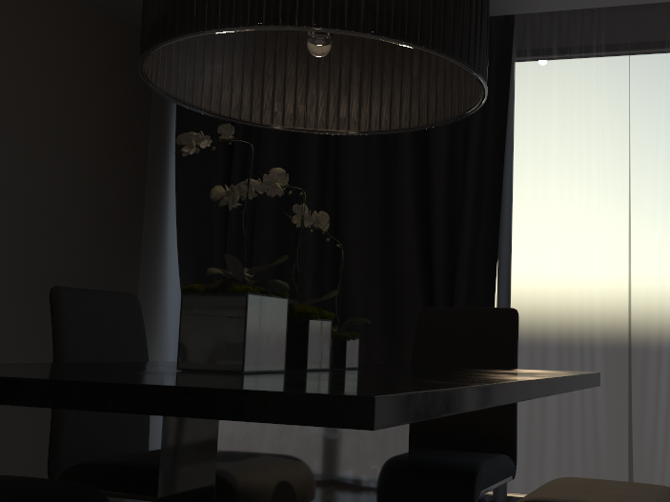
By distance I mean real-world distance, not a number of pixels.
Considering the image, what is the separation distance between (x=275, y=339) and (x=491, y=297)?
2.82 metres

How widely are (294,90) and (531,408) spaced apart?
287cm

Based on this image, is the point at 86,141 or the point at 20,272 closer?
the point at 20,272

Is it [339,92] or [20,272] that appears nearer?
[339,92]

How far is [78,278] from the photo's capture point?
4.36 m

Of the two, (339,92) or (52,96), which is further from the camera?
(52,96)

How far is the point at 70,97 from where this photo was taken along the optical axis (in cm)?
430

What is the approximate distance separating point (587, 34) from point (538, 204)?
0.96 metres

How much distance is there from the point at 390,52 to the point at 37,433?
10.0ft

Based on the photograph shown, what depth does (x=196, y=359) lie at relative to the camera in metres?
1.63

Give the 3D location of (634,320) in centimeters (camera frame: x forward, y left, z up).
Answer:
(419, -154, -36)

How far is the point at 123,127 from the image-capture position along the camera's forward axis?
15.4ft

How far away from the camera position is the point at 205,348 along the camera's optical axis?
162cm

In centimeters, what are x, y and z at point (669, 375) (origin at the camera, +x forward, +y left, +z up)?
(412, -171, -64)

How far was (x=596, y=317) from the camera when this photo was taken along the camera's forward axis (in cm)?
425

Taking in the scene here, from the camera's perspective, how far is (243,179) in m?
4.92

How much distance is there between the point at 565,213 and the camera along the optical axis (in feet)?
14.5

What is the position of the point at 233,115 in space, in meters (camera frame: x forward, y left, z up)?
(2.30, 0.27, 0.36)

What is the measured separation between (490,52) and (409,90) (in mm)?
2704

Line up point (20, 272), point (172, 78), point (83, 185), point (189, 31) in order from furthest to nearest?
point (83, 185), point (20, 272), point (172, 78), point (189, 31)

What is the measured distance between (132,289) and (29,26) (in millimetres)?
1458

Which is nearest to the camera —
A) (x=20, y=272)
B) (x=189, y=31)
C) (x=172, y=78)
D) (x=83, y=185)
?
(x=189, y=31)

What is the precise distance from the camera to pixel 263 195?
4771mm
